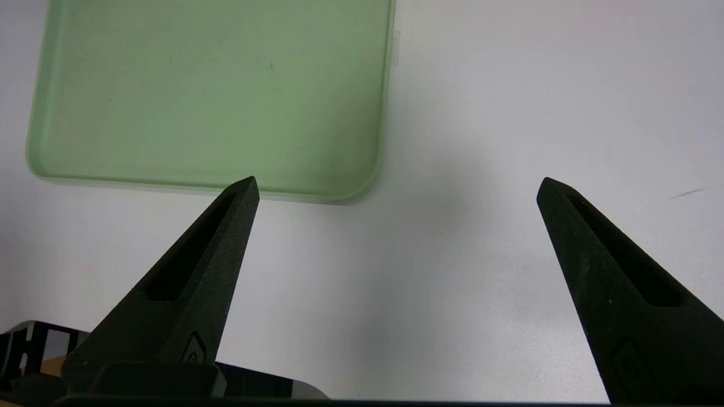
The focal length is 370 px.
Give me the depth of the spot at pixel x=214, y=137. Answer in cm. Answer in JSON.

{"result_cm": 32.9}

How far back from the lens is the spot at pixel x=384, y=154 (cm)? Answer in JSON.

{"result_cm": 28.5}

Distance of the spot at pixel x=373, y=98 from the lens (cm)? Answer in JSON.

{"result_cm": 29.2}

Depth of the spot at pixel x=601, y=55 from the viewer (cm)? Answer in JSON.

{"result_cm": 25.1}

Let me know the depth of the spot at pixel x=262, y=207. Answer in cm. Answer in JSON.

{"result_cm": 30.9}

